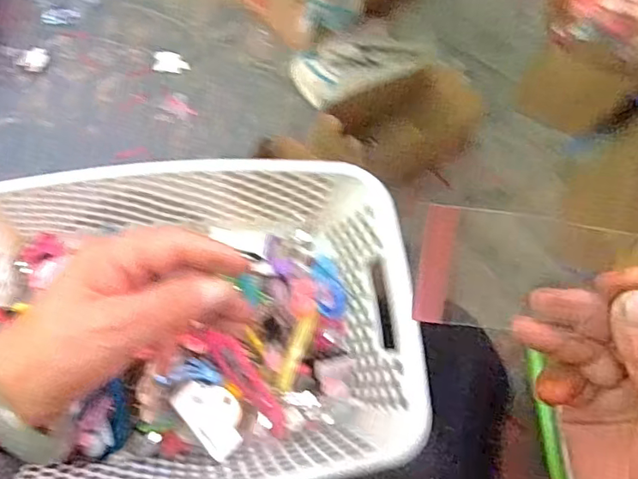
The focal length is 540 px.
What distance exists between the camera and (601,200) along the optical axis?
884 millimetres

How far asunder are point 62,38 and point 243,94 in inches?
14.35

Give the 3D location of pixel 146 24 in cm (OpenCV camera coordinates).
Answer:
(-33.5, -41.7, 97.5)

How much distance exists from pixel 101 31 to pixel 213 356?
81.3 cm

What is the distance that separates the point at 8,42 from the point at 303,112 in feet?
1.84

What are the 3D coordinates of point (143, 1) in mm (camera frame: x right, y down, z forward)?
(-345, -470, 986)

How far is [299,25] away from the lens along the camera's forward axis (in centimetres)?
89.5

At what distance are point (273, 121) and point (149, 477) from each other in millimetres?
707

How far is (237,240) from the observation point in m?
0.43

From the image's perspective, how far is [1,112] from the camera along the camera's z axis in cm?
84.8

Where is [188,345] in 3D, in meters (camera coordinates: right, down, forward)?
(-0.097, 0.077, 0.391)

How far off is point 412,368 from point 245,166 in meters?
0.17

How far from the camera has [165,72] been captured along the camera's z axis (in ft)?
3.10

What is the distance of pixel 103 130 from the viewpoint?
88.3 centimetres

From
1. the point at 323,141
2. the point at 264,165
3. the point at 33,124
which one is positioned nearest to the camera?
the point at 264,165

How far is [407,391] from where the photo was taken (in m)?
0.36

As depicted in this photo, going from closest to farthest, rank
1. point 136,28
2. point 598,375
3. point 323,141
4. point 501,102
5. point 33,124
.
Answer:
point 598,375, point 323,141, point 33,124, point 136,28, point 501,102

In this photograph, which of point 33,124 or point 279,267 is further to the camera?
point 33,124

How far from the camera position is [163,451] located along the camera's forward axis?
0.38m

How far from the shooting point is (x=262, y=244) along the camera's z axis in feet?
1.42

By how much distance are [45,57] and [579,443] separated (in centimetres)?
97.3
